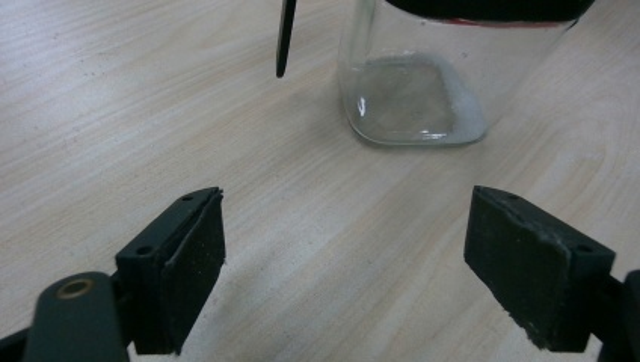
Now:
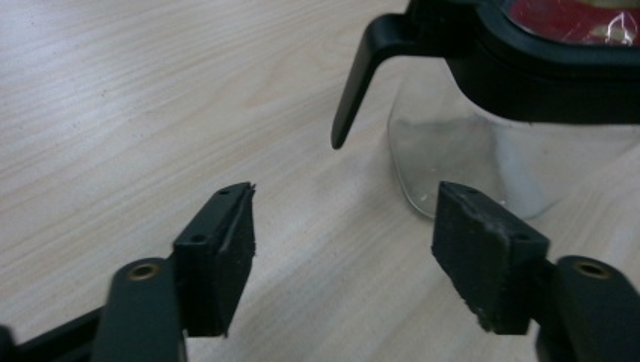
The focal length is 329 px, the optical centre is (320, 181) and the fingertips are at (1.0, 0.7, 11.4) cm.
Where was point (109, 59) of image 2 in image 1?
[63, 5]
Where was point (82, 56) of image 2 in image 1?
[35, 2]
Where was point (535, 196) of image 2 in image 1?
[477, 120]
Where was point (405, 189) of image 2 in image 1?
[351, 120]
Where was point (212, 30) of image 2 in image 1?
out of view
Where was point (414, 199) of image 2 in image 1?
[360, 128]
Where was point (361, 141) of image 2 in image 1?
[312, 77]
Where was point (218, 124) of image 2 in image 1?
[171, 63]
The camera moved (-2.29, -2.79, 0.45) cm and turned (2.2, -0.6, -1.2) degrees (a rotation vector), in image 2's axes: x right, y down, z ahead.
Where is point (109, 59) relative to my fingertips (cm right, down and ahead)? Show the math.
Match in image 1: (63, 5)
Lens distortion: small
Without the rotation = (63, 5) rotated by (-2.2, 0.6, 1.2) degrees = (77, 17)
Parallax in y = 17 - 59 = -42 px
Pixels from centre = 17 - 181 = -164 px
Depth = (focal length · move down - pixels from centre · move ahead) / parallax = (329 · (-2.79) - (-164) · 0.45) / (-42) = (-917.91 - (-73.8)) / (-42) = -844.11 / (-42) = 20.1 cm
Right of the camera = (x - centre x) · depth / focal length = (109 - 320) · 20.1 / 329 = -12.9 cm
Down from the camera = (y - centre y) · depth / focal length = (59 - 181) · 20.1 / 329 = -7.5 cm
From the fingertips = (right, down, depth) - fingertips = (-12.9, -7.5, 20.1) - (1.0, 0.7, 11.4) = (-13.9, -8.2, 8.7) cm
Between the fingers? no
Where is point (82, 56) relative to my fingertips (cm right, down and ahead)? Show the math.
Match in image 1: (35, 2)
Lens distortion: small
Without the rotation = (35, 2) rotated by (-2.2, 0.6, 1.2) degrees = (50, 14)
Parallax in y = 14 - 56 = -42 px
Pixels from centre = 14 - 181 = -167 px
Depth = (focal length · move down - pixels from centre · move ahead) / parallax = (329 · (-2.79) - (-167) · 0.45) / (-42) = (-917.91 - (-75.15)) / (-42) = -842.76 / (-42) = 20.1 cm
Right of the camera ≈ -14.7 cm
Down from the camera ≈ -7.7 cm
From the fingertips = (right, down, depth) - fingertips = (-14.7, -7.7, 20.1) - (1.0, 0.7, 11.4) = (-15.7, -8.4, 8.7) cm
Between the fingers? no
